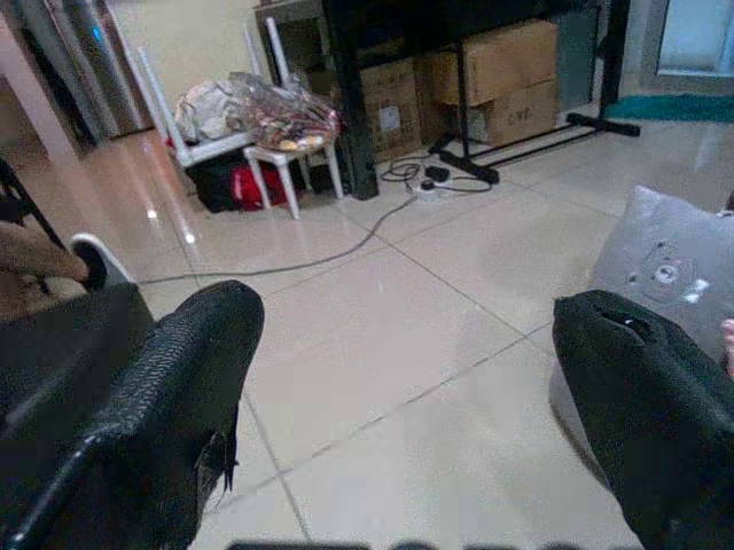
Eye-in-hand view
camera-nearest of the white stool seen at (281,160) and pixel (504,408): pixel (504,408)
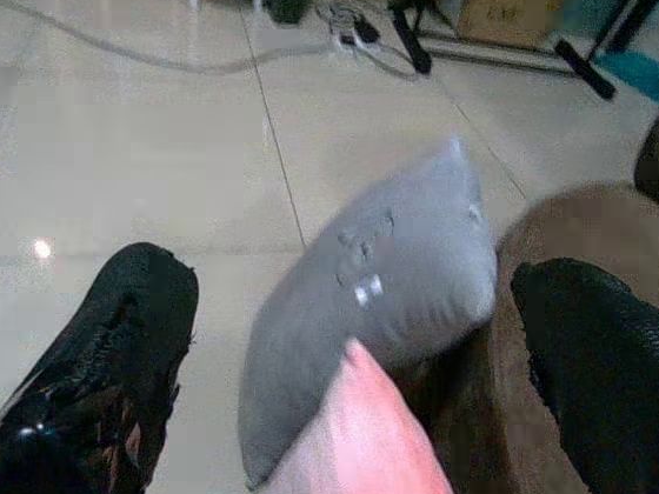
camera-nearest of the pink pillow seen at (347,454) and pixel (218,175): the pink pillow seen at (347,454)
